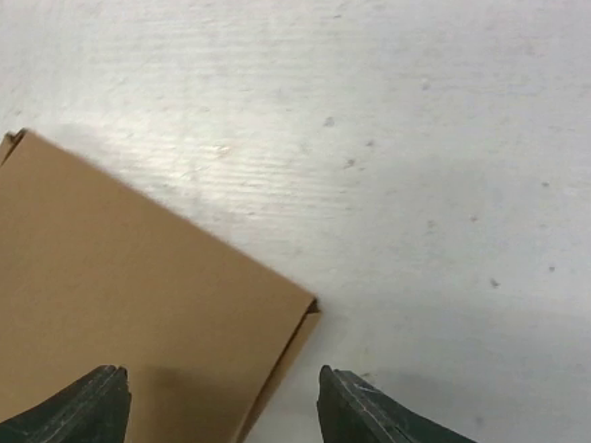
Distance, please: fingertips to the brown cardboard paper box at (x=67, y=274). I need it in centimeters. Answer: My estimate: 6.7 centimeters.
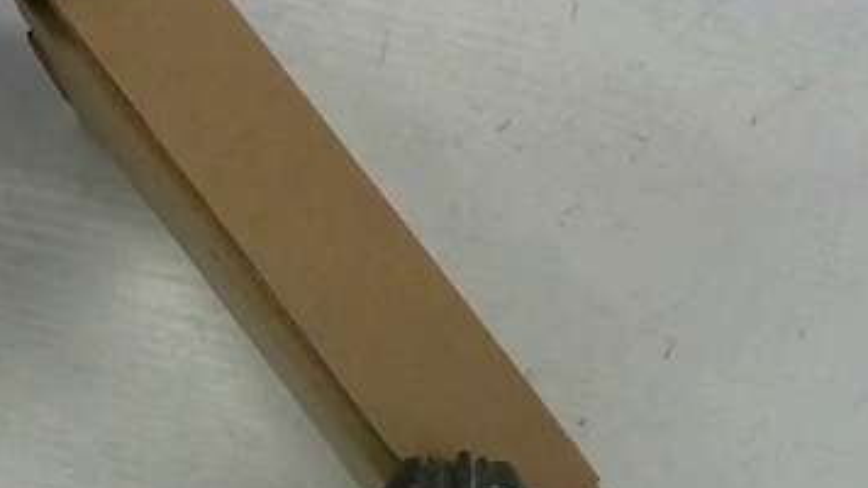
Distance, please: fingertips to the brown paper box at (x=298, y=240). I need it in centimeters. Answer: My estimate: 3.8 centimeters.
